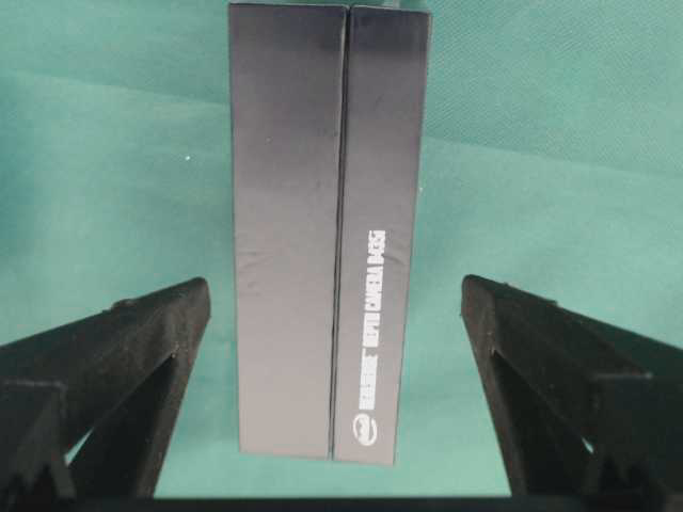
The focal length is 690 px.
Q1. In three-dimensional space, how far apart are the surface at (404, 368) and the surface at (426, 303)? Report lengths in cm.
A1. 3.4 cm

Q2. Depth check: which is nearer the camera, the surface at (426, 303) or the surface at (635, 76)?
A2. The surface at (635, 76)

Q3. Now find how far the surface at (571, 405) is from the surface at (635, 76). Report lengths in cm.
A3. 19.7 cm

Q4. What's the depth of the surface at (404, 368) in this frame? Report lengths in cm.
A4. 31.8 cm

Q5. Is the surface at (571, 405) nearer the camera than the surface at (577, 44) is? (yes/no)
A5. Yes

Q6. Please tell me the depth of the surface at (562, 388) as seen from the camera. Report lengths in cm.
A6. 10.9 cm

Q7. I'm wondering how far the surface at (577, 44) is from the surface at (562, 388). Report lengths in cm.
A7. 19.0 cm

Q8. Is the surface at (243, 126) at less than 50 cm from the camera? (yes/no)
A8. Yes

